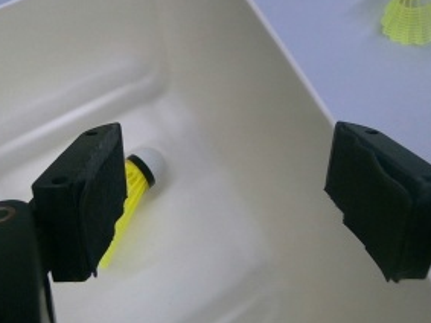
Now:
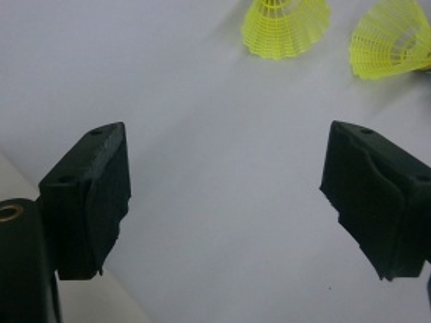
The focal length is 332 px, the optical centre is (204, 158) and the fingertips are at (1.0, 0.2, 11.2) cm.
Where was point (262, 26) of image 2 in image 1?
[397, 13]
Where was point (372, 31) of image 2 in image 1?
out of view
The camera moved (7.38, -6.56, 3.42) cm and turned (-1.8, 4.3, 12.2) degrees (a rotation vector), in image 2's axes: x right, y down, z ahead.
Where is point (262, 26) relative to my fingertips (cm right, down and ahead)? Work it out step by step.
Match in image 1: (397, 13)
Lens distortion: small
Corrected for the turn = (397, 13) rotated by (1.8, -4.3, -12.2) degrees = (333, -28)
Parallax in x = 333 - 262 = 71 px
Pixels from centre = 333 - 204 = 129 px
Depth = (focal length · move right - pixels from centre · move ahead) / parallax = (332 · 7.38 - 129 · 3.42) / 71 = (2450.16 - 441.18) / 71 = 2008.98 / 71 = 28.3 cm
Right of the camera = (x - centre x) · depth / focal length = (262 - 204) · 28.3 / 332 = 4.9 cm
Down from the camera = (y - centre y) · depth / focal length = (26 - 158) · 28.3 / 332 = -11.3 cm
Offset = (right, down, depth) - fingertips = (4.9, -11.3, 28.3) - (1.0, 0.2, 11.2) = (3.9, -11.5, 17.1) cm
Between the fingers? no
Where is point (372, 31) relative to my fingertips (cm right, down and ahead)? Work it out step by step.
Match in image 1: out of view, so can't triangulate
Depth ≈ 27.7 cm
Right of the camera ≈ 14.2 cm
Down from the camera ≈ -10.8 cm
Offset = (right, down, depth) - fingertips = (14.2, -10.8, 27.7) - (1.0, 0.2, 11.2) = (13.2, -11.0, 16.5) cm
Between the fingers? no
